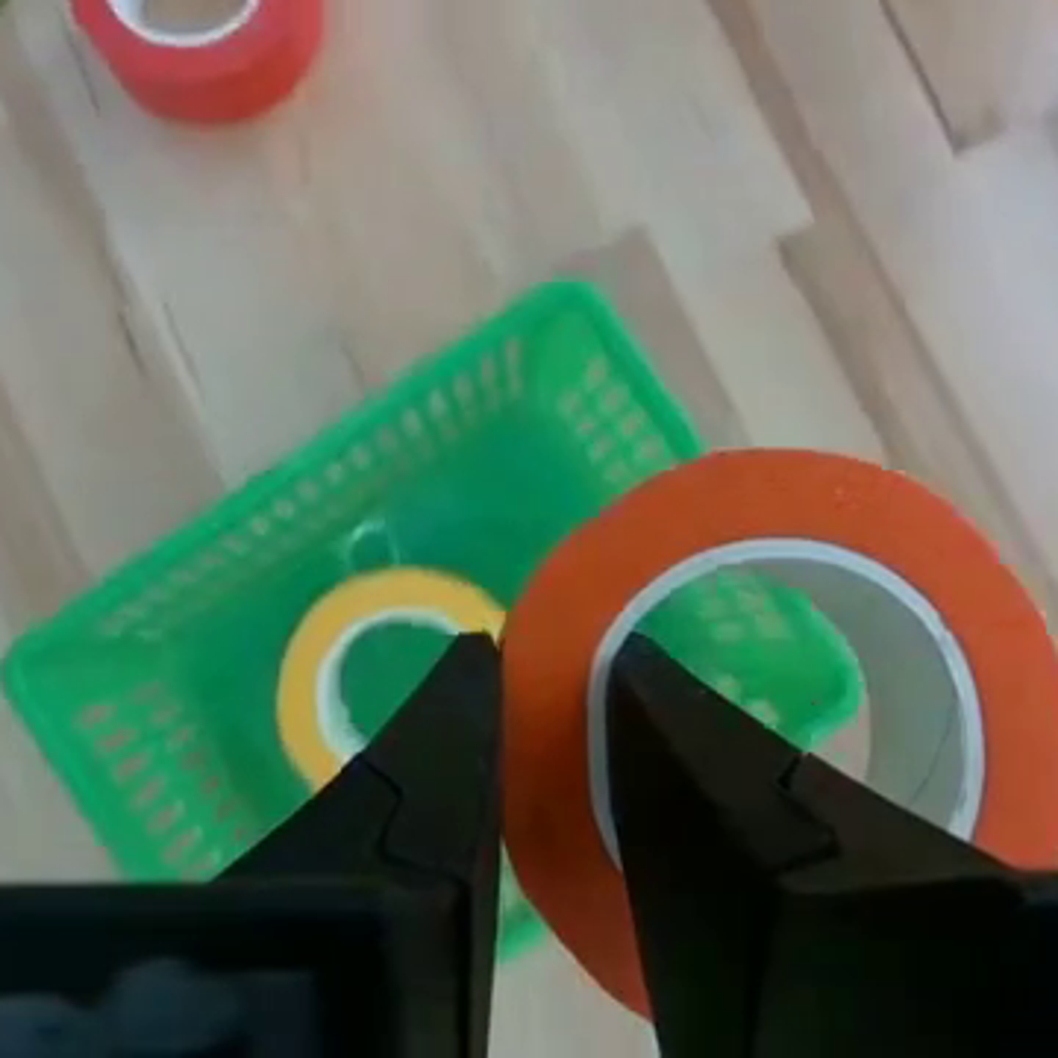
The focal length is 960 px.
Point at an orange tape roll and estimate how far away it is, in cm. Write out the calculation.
Pixel: (210, 74)
Endpoints: (107, 61), (310, 61)
Size in the image = 310 - 107 = 203 px
Real size: about 5.2 cm
Depth = focal length * real size / size in the image = 960 * 5.2 / 203 = 24.6 cm
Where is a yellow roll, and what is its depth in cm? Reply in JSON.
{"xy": [395, 598], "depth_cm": 23.7}
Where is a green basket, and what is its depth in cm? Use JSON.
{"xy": [530, 421], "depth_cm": 26.2}
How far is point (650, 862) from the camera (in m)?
0.085
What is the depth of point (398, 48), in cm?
26.6
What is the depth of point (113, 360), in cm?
26.4
